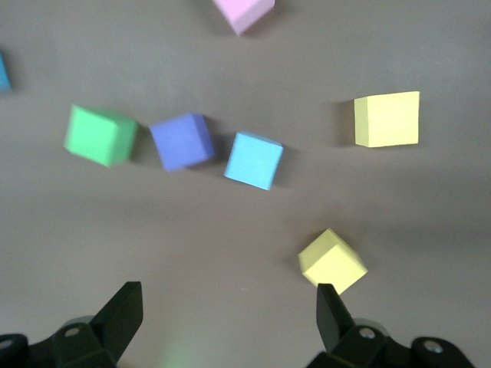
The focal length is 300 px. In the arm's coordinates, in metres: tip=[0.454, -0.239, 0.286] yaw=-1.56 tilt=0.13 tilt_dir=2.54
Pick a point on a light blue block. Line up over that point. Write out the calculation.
Light blue block: pixel (256, 155)
Spot straight below the gripper: (255, 190)
Offset right in the picture ≈ 0.005 m
Offset up in the picture ≈ 0.059 m
Picture right, in the arm's axes = (cos(yaw), sin(yaw)) = (cos(-1.56), sin(-1.56)) = (0.011, -1.000)
Picture up, in the arm's axes = (-sin(yaw), cos(yaw)) = (1.000, 0.011)
Move = offset right × picture right + offset up × picture up = 0.005 × (0.011, -1.000) + 0.059 × (1.000, 0.011) = (0.059, -0.004) m
Goal = tip + move = (0.454, -0.239) + (0.059, -0.004) = (0.513, -0.243) m
Distance to move = √(0.059² + (-0.004)²) = 0.059 m
Lined up already (within 0.02 m)? 0.059 ≥ 0.02, so no
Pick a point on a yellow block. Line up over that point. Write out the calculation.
Yellow block: pixel (386, 118)
Spot straight below the gripper: (255, 190)
Offset right in the picture ≈ 0.162 m
Offset up in the picture ≈ 0.102 m
Picture right, in the arm's axes = (cos(yaw), sin(yaw)) = (cos(-1.56), sin(-1.56)) = (0.011, -1.000)
Picture up, in the arm's axes = (-sin(yaw), cos(yaw)) = (1.000, 0.011)
Move = offset right × picture right + offset up × picture up = 0.162 × (0.011, -1.000) + 0.102 × (1.000, 0.011) = (0.104, -0.161) m
Goal = tip + move = (0.454, -0.239) + (0.104, -0.161) = (0.558, -0.400) m
Distance to move = √(0.104² + (-0.161)²) = 0.192 m
Lined up already (within 0.02 m)? 0.192 ≥ 0.02, so no
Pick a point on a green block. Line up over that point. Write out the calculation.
Green block: pixel (101, 136)
Spot straight below the gripper: (255, 190)
Offset right in the picture ≈ -0.198 m
Offset up in the picture ≈ 0.087 m
Picture right, in the arm's axes = (cos(yaw), sin(yaw)) = (cos(-1.56), sin(-1.56)) = (0.011, -1.000)
Picture up, in the arm's axes = (-sin(yaw), cos(yaw)) = (1.000, 0.011)
Move = offset right × picture right + offset up × picture up = -0.198 × (0.011, -1.000) + 0.087 × (1.000, 0.011) = (0.085, 0.199) m
Goal = tip + move = (0.454, -0.239) + (0.085, 0.199) = (0.539, -0.040) m
Distance to move = √(0.085² + 0.199²) = 0.216 m
Lined up already (within 0.02 m)? 0.216 ≥ 0.02, so no
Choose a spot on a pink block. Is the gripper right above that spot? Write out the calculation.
Pink block: pixel (242, 13)
Spot straight below the gripper: (255, 190)
Offset right in the picture ≈ -0.010 m
Offset up in the picture ≈ 0.228 m
Picture right, in the arm's axes = (cos(yaw), sin(yaw)) = (cos(-1.56), sin(-1.56)) = (0.011, -1.000)
Picture up, in the arm's axes = (-sin(yaw), cos(yaw)) = (1.000, 0.011)
Move = offset right × picture right + offset up × picture up = -0.010 × (0.011, -1.000) + 0.228 × (1.000, 0.011) = (0.228, 0.013) m
Goal = tip + move = (0.454, -0.239) + (0.228, 0.013) = (0.682, -0.226) m
Distance to move = √(0.228² + 0.013²) = 0.228 m
Lined up (within 0.02 m)? 0.228 ≥ 0.02, so no
